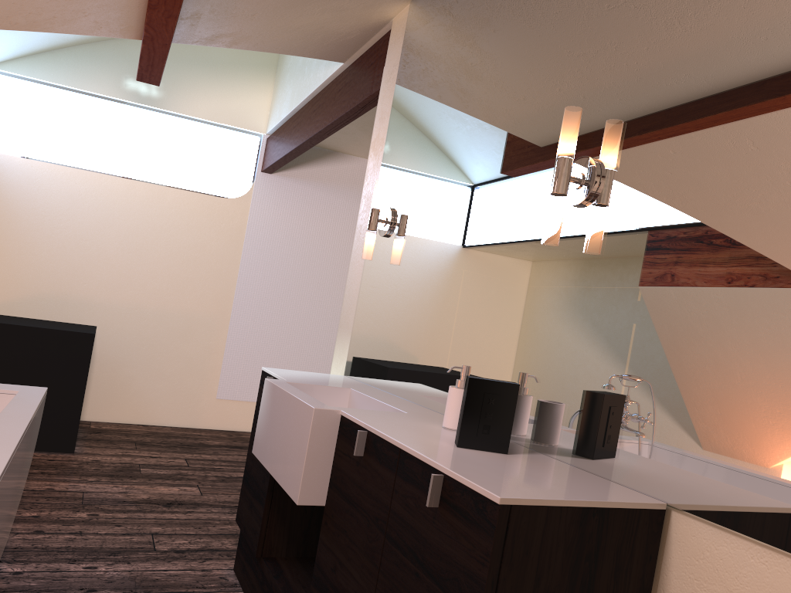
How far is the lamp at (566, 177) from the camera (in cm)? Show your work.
Edge pixels: (580, 107), (554, 246)
True size ≈ 33.8 cm
Size in the image = √((580 - 554)² + (246 - 107)²) = 141 px
Focal length ≈ 680 px
Depth = focal length · true size / size in the image = 680 · 33.8 / 141 = 163.0 cm
